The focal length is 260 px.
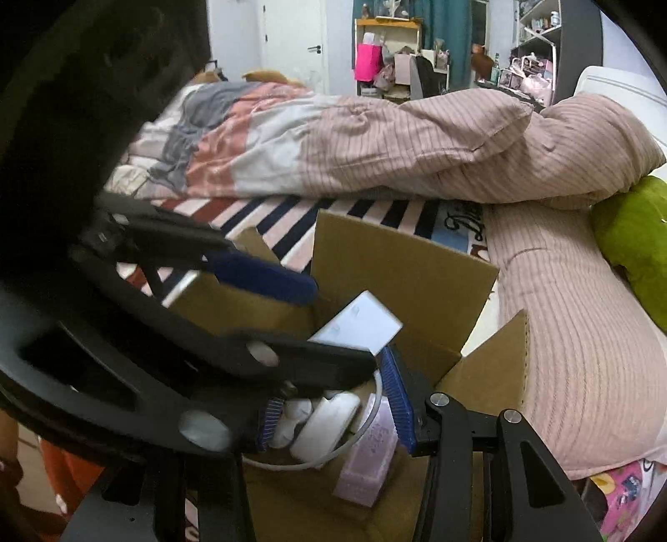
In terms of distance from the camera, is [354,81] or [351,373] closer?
[351,373]

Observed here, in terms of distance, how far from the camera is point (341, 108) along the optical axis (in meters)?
0.49

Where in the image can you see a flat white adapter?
(359, 323)

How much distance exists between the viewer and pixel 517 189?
32.2cm

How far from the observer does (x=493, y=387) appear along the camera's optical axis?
0.10 meters

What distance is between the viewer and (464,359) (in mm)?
159

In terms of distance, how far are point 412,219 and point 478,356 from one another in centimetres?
36.3

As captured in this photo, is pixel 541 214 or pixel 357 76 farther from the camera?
pixel 357 76

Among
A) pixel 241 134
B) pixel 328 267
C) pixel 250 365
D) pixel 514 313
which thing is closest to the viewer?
pixel 250 365

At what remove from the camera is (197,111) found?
54.5 cm

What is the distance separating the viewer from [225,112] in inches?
21.39

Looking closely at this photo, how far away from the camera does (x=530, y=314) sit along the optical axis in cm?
23.9

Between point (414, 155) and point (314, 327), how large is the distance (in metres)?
0.31

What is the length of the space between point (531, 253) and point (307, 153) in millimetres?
423

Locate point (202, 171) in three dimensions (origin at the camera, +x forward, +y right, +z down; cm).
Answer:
(50.8, -30.7, -26.7)

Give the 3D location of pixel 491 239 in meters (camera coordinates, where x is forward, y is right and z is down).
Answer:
(0.384, 0.279, -0.080)

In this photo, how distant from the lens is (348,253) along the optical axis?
0.18 m

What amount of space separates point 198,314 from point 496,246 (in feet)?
1.41
